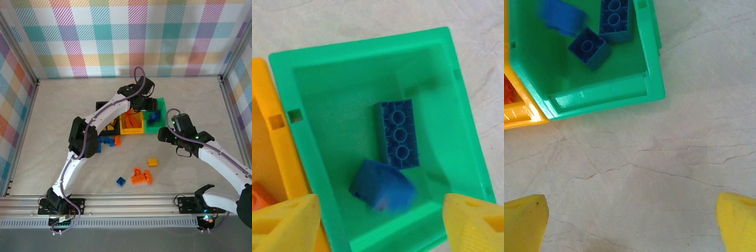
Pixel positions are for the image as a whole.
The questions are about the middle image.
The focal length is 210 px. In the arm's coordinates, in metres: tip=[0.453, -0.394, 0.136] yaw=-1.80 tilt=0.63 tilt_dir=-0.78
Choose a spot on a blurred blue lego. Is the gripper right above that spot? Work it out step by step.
Blurred blue lego: at (383, 186)
Spot straight below the gripper: (340, 173)
Offset right in the image ≈ 0.026 m
Offset up in the image ≈ -0.007 m
Image right, in the arm's axes = (cos(yaw), sin(yaw)) = (cos(-1.80), sin(-1.80)) = (-0.227, -0.974)
Image up, in the arm's axes = (-sin(yaw), cos(yaw)) = (0.974, -0.227)
Move = offset right × image right + offset up × image up = 0.026 × (-0.227, -0.974) + (-0.007) × (0.974, -0.227) = (-0.013, -0.024) m
Target = tip + move = (0.453, -0.394) + (-0.013, -0.024) = (0.440, -0.418) m
Length of the move = √((-0.013)² + (-0.024)²) = 0.027 m
Lined up (within 0.02 m)? 0.027 ≥ 0.02, so no
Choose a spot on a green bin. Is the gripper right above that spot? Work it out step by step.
Green bin: at (356, 44)
Spot straight below the gripper: (340, 173)
Offset right in the image ≈ -0.004 m
Offset up in the image ≈ 0.086 m
Image right, in the arm's axes = (cos(yaw), sin(yaw)) = (cos(-1.80), sin(-1.80)) = (-0.227, -0.974)
Image up, in the arm's axes = (-sin(yaw), cos(yaw)) = (0.974, -0.227)
Move = offset right × image right + offset up × image up = -0.004 × (-0.227, -0.974) + 0.086 × (0.974, -0.227) = (0.085, -0.016) m
Target = tip + move = (0.453, -0.394) + (0.085, -0.016) = (0.538, -0.410) m
Length of the move = √(0.085² + (-0.016)²) = 0.086 m
Lined up (within 0.02 m)? 0.086 ≥ 0.02, so no
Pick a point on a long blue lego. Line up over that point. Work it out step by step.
Long blue lego: at (397, 132)
Spot straight below the gripper: (340, 173)
Offset right in the image ≈ 0.049 m
Offset up in the image ≈ 0.036 m
Image right, in the arm's axes = (cos(yaw), sin(yaw)) = (cos(-1.80), sin(-1.80)) = (-0.227, -0.974)
Image up, in the arm's axes = (-sin(yaw), cos(yaw)) = (0.974, -0.227)
Move = offset right × image right + offset up × image up = 0.049 × (-0.227, -0.974) + 0.036 × (0.974, -0.227) = (0.024, -0.056) m
Target = tip + move = (0.453, -0.394) + (0.024, -0.056) = (0.477, -0.450) m
Length of the move = √(0.024² + (-0.056)²) = 0.061 m
Lined up before the move (within 0.02 m)? 0.061 ≥ 0.02, so no
